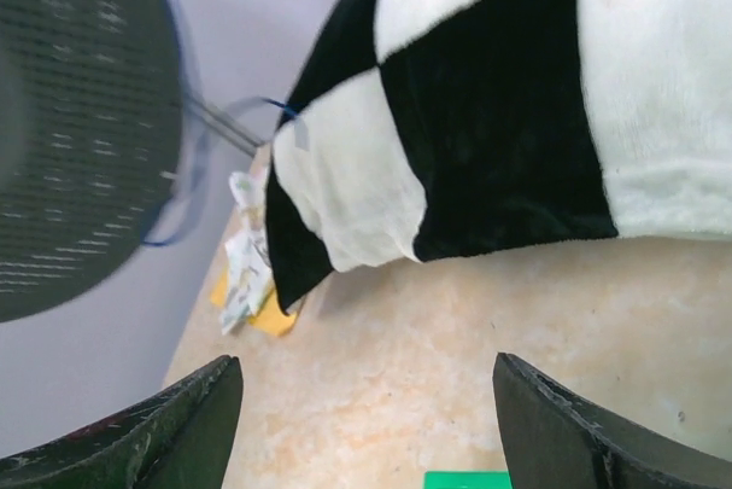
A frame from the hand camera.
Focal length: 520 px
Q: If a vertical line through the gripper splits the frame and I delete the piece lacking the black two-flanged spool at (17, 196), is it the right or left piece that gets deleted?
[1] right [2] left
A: [1]
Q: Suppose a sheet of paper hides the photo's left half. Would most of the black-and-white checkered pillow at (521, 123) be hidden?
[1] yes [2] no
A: [2]
